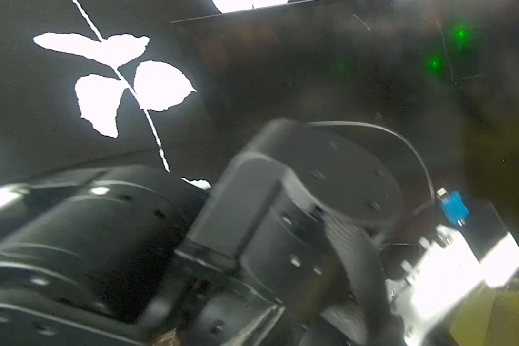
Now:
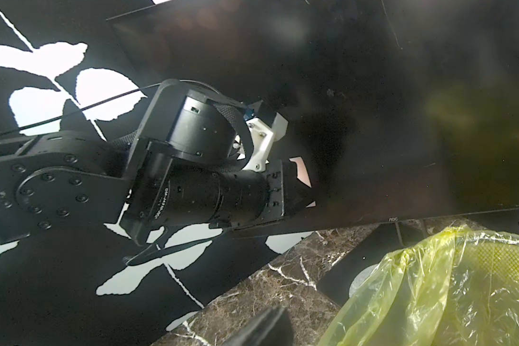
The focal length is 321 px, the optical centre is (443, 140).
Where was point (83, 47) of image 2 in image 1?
[145, 40]
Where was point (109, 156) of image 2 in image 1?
moved
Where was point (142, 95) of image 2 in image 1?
[193, 91]
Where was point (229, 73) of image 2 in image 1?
[284, 85]
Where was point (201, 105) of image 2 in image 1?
moved
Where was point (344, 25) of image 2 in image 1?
[402, 55]
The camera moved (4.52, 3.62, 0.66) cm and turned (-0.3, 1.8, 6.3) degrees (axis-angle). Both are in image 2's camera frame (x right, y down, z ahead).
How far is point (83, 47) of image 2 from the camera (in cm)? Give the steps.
Same point in image 1: (145, 40)
Lens distortion: small, but non-square pixels can throw off triangulation
Estimated depth ≈ 49.4 cm
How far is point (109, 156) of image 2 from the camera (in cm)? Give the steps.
Same point in image 1: it moved, so can't triangulate
Estimated depth ≈ 25.7 cm
